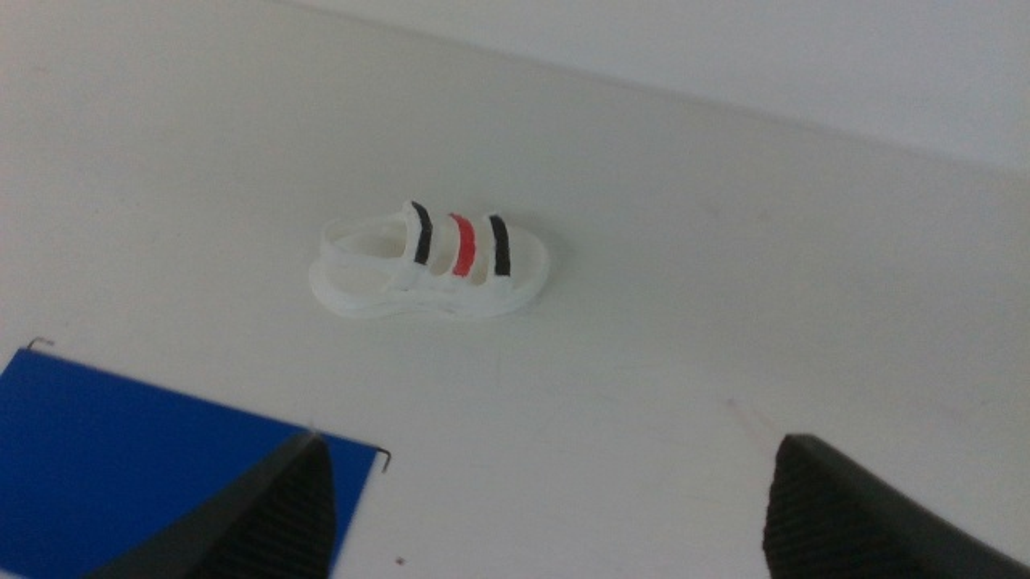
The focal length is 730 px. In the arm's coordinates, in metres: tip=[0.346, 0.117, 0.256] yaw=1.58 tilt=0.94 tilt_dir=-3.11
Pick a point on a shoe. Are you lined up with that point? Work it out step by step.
Shoe: at (430, 264)
Spot straight below the gripper: below the picture
Offset right in the picture ≈ -0.060 m
Offset up in the picture ≈ 0.186 m
Picture right, in the arm's axes = (cos(yaw), sin(yaw)) = (cos(1.58), sin(1.58)) = (-0.009, 1.000)
Picture up, in the arm's axes = (-sin(yaw), cos(yaw)) = (-1.000, -0.009)
Move = offset right · picture right + offset up · picture up = -0.060 · (-0.009, 1.000) + 0.186 · (-1.000, -0.009) = (-0.185, -0.062) m
Target = tip + move = (0.346, 0.117) + (-0.185, -0.062) = (0.161, 0.055) m
Length of the move = √((-0.185)² + (-0.062)²) = 0.195 m
Lined up (within 0.02 m)? 0.195 ≥ 0.02, so no
